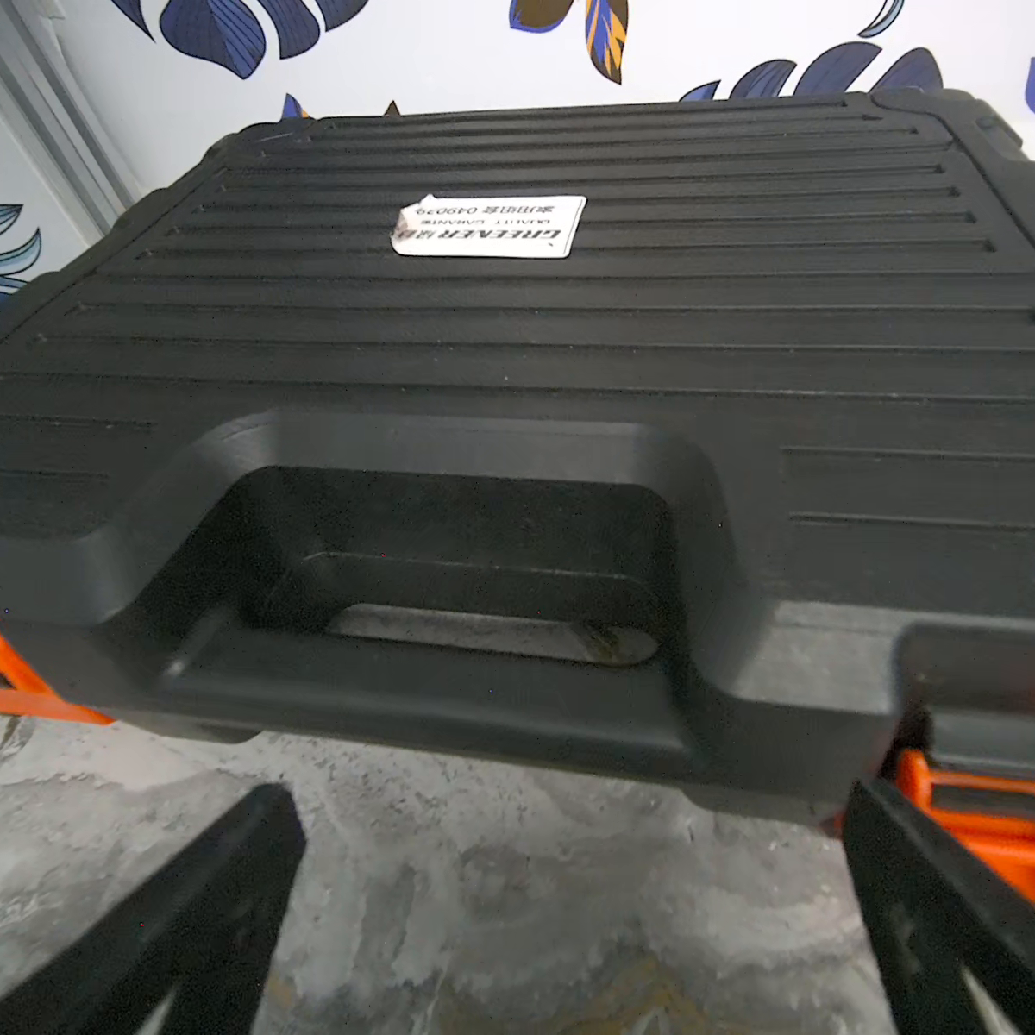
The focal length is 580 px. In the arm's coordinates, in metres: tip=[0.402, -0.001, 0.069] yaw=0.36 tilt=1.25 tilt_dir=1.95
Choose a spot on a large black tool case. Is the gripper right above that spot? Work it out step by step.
Large black tool case: pixel (563, 358)
Going straight down, the gripper lands at: (589, 902)
Error right in the image ≈ 0.000 m
Error up in the image ≈ 0.093 m
Image right, in the arm's axes = (cos(yaw), sin(yaw)) = (cos(0.36), sin(0.36)) = (0.936, 0.352)
Image up, in the arm's axes = (-sin(yaw), cos(yaw)) = (-0.352, 0.936)
Move = error right * image right + error up * image up = 0.000 * (0.936, 0.352) + 0.093 * (-0.352, 0.936) = (-0.033, 0.087) m
Target = tip + move = (0.402, -0.001) + (-0.033, 0.087) = (0.369, 0.086) m
Distance to move = sqrt((-0.033)^2 + 0.087^2) = 0.093 m
Lined up (within 0.02 m)? 0.093 >= 0.02, so no
